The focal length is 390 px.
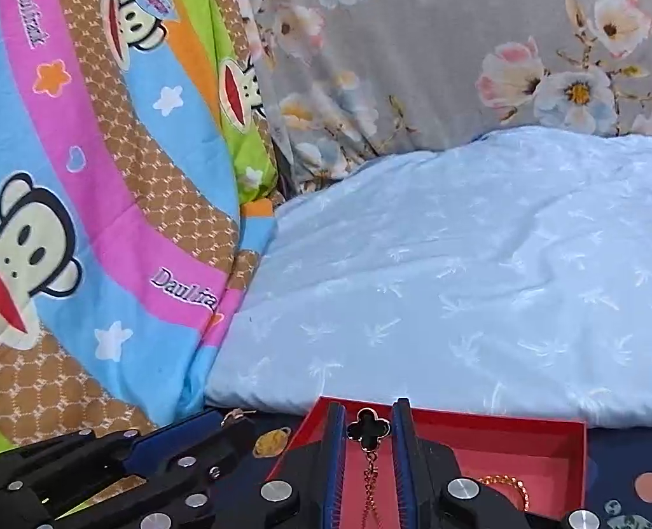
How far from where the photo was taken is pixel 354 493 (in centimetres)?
29.4

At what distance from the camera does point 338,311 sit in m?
0.494

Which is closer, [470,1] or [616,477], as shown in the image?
[616,477]

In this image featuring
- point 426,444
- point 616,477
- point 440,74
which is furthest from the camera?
point 440,74

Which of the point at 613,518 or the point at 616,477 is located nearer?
the point at 613,518

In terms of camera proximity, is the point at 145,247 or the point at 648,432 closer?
the point at 648,432

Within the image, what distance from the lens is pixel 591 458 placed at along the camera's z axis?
0.797ft

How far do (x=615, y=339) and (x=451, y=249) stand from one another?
11.31 inches

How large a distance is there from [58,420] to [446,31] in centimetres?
102.9

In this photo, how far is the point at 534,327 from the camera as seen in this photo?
0.363 metres

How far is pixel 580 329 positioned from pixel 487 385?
0.414ft

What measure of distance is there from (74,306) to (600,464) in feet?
1.997

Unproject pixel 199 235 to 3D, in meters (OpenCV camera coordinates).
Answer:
(-0.211, -0.052, 0.634)

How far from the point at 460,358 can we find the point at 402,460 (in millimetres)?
300

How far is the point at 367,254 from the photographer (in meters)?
0.614

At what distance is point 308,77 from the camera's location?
986 millimetres

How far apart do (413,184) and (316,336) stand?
1.708ft

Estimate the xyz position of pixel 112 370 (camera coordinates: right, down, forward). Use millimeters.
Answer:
(-278, 125, 440)

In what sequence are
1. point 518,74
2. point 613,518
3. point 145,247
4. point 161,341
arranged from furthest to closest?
point 518,74
point 145,247
point 161,341
point 613,518

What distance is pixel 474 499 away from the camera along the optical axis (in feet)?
0.216

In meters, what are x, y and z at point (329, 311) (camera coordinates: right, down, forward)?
(0.005, 0.059, 0.496)

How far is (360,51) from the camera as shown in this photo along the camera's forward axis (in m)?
0.899

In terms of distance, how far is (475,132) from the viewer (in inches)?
37.11
